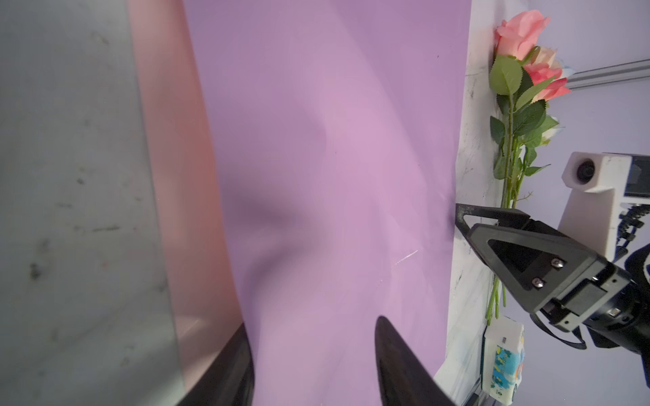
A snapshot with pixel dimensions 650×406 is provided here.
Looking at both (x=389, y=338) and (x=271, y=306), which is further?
(x=271, y=306)

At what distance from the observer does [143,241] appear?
0.07m

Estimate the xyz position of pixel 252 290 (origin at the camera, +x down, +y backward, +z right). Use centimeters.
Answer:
(3.6, -9.8, -2.9)

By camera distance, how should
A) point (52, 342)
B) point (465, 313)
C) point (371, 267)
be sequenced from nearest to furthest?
point (52, 342) < point (371, 267) < point (465, 313)

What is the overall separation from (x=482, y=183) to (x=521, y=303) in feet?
0.64

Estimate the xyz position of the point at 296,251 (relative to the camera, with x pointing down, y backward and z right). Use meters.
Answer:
(0.023, -0.111, -0.011)

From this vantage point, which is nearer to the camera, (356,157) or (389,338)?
(389,338)

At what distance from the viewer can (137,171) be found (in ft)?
0.23

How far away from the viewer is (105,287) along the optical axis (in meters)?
0.07

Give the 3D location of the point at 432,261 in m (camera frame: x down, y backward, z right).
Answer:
(0.058, -0.231, 0.114)

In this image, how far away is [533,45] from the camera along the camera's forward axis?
0.30 m

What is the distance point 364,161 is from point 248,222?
6.9 centimetres

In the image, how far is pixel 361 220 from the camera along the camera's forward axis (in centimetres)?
13.2

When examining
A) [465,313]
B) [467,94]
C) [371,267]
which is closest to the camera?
[371,267]

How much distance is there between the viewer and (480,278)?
1.337 feet

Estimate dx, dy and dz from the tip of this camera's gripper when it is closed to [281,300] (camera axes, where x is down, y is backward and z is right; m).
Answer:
(-0.006, -0.015, -0.017)

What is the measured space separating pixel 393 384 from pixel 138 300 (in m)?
0.09

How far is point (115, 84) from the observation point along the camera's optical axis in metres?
0.06

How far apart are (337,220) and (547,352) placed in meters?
0.80

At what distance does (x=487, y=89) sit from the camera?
30.9cm

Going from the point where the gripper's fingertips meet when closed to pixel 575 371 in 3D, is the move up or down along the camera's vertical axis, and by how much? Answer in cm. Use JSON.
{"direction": "down", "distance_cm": 32.7}

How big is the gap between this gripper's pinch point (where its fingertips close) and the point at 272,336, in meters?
0.03

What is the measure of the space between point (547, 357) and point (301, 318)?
31.44 inches

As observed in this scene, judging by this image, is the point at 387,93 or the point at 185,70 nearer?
the point at 185,70

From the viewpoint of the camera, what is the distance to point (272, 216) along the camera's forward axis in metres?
0.10

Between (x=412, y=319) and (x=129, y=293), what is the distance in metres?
0.22

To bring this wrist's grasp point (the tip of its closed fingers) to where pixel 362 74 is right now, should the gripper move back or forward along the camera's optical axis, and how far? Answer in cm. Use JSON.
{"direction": "forward", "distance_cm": 2.1}
